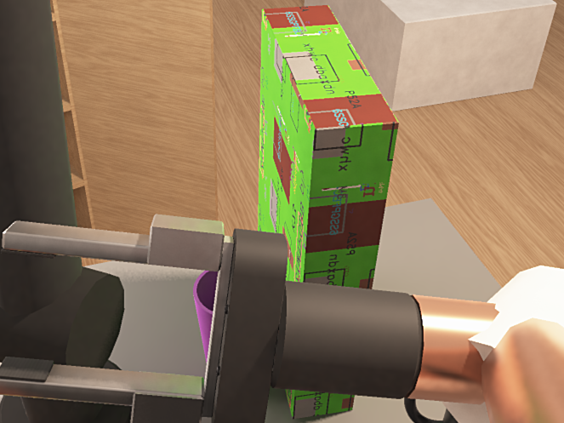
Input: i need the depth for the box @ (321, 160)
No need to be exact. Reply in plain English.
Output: Depth: 49cm.
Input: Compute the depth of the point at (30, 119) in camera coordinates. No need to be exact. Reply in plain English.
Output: Depth: 44cm.
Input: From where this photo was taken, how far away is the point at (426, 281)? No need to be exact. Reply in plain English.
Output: 82cm or so.
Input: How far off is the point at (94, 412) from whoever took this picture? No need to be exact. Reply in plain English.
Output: Estimated at 62cm.
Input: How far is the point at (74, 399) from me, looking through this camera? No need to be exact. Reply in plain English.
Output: The depth is 38cm.
